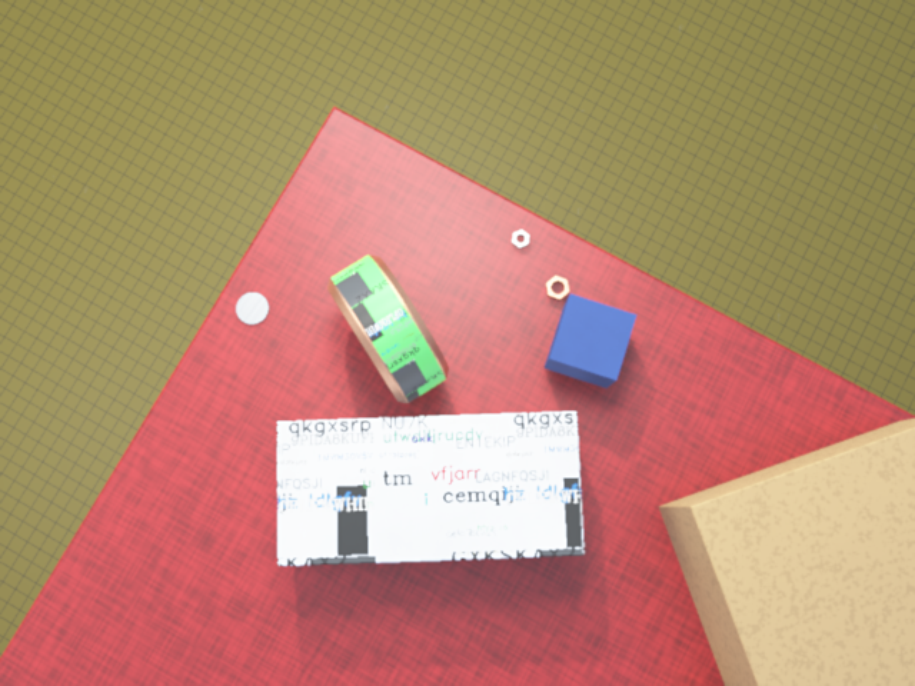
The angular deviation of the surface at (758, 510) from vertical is 90°.
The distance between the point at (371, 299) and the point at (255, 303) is 11.5 cm.
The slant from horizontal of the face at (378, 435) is 0°.
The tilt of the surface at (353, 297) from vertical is 65°.
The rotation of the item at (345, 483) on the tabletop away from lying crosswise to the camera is 2°.
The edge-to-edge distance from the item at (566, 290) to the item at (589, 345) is 0.5 cm.
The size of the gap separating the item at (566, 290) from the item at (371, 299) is 7.9 cm.
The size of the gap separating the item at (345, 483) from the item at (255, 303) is 7.0 cm.
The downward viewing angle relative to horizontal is 81°.
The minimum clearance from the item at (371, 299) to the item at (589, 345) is 5.9 cm.
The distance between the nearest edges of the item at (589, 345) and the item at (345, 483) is 2.6 cm.
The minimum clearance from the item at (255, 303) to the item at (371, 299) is 5.0 cm.
